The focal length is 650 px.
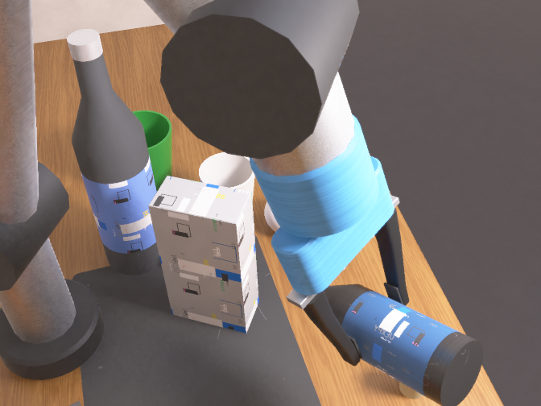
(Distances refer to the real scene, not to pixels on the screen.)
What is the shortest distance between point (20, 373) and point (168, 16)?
0.483 m

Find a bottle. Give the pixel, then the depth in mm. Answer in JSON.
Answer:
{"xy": [113, 162], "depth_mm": 664}

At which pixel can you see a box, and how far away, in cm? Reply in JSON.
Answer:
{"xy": [207, 251], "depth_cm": 64.3}

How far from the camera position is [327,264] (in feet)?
1.458

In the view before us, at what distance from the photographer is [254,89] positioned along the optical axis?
334 millimetres

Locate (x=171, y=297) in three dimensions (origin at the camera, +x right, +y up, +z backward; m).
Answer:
(-0.110, -0.105, -0.720)

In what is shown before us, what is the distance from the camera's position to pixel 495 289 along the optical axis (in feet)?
6.127

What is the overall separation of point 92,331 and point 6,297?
0.105 metres

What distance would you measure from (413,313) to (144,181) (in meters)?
0.333

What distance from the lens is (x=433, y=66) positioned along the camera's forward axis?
8.814 feet

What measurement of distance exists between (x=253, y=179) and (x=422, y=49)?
219.3 centimetres

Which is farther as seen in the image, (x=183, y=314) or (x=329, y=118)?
(x=183, y=314)

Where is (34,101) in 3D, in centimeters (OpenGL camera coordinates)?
(-18.2, 7.8, -49.7)

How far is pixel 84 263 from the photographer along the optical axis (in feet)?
2.634

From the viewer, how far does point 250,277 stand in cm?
69.3

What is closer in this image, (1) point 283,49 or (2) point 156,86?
(1) point 283,49

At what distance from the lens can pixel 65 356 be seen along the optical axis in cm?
67.0

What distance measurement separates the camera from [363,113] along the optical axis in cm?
247.3
